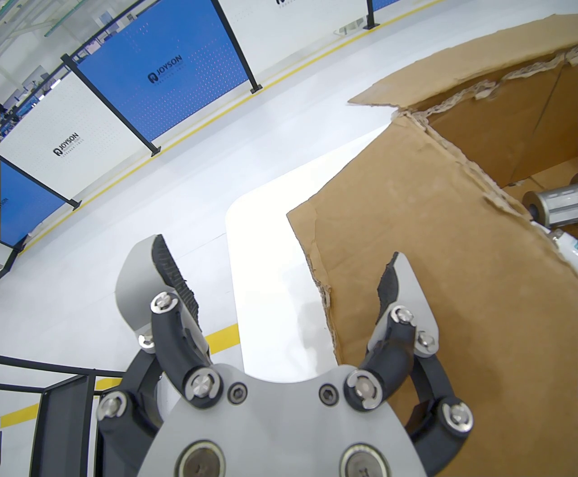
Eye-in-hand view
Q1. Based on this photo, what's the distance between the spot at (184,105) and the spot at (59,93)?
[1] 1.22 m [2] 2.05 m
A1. 1

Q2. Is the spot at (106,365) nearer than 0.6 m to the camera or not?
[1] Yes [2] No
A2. 2

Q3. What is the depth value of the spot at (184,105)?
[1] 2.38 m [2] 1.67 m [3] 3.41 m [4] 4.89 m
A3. 1

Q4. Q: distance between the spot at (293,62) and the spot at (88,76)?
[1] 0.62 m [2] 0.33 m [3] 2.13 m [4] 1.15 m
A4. 3

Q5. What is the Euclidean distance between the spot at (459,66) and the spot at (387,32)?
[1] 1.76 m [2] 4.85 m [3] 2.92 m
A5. 3

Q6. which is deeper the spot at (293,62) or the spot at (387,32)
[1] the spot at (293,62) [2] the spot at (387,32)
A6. 1

